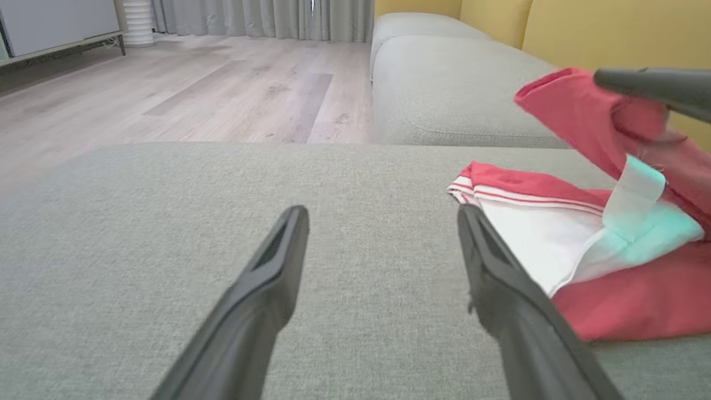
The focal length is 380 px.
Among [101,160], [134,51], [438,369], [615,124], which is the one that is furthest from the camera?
[134,51]

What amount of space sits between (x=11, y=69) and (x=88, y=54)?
21.43 inches

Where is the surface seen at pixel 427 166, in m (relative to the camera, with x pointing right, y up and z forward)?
(0.076, 0.036, 0.392)

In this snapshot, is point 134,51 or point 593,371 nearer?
point 593,371

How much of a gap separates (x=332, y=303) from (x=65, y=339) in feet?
0.48

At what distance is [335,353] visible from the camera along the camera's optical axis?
0.20m

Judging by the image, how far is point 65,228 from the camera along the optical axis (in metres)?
0.30

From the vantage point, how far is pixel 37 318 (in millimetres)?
224

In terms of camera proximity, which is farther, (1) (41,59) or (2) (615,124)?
(1) (41,59)

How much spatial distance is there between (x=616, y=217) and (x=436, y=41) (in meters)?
1.17

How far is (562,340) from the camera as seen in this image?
6.3cm

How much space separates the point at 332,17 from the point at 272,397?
12.145 feet

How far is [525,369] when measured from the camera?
6.6cm

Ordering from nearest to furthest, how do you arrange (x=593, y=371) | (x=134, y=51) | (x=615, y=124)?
(x=593, y=371) < (x=615, y=124) < (x=134, y=51)

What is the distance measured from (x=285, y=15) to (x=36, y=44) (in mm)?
2043

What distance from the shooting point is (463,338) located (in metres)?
0.21

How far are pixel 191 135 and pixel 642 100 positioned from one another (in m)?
1.46

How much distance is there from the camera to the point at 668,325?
0.20 m

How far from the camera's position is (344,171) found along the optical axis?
0.38 metres

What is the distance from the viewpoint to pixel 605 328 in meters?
0.20

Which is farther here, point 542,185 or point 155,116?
point 155,116

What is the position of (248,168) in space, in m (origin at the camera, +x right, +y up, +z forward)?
(-0.108, 0.033, 0.390)

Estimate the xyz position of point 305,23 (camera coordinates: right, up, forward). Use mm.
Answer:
(-459, 1651, 3463)
